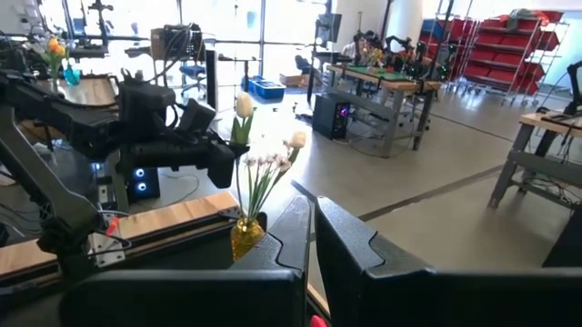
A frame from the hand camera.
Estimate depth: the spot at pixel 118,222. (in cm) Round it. Roughly 74 cm.
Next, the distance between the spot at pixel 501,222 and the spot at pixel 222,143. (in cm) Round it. Roughly 264 cm.
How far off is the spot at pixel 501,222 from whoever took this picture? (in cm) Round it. Roughly 235 cm.
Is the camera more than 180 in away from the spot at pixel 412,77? No.
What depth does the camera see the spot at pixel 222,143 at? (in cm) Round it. Roughly 51 cm.
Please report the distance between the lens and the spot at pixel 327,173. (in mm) Roughly 2902 mm.
